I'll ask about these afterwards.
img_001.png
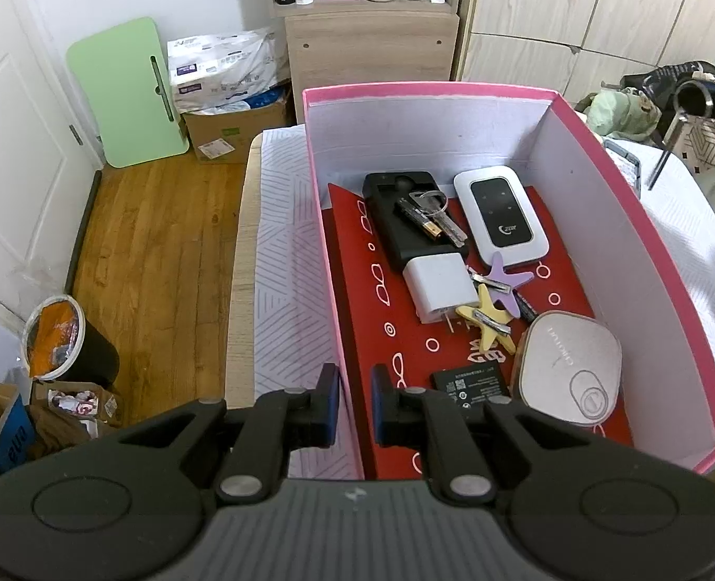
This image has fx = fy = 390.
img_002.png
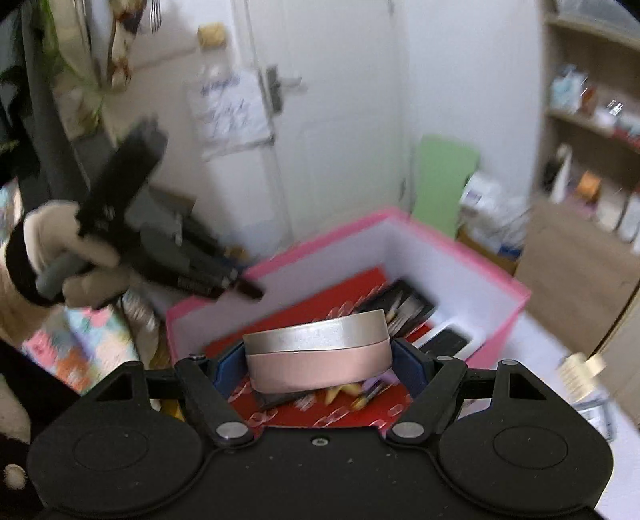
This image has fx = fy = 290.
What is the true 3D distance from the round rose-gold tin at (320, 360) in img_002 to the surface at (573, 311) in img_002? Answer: 1124mm
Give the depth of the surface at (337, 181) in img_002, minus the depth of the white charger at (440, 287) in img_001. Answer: 1153mm
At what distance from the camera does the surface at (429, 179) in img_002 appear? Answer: 1517mm
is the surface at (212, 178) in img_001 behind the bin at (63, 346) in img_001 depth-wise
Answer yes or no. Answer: Yes
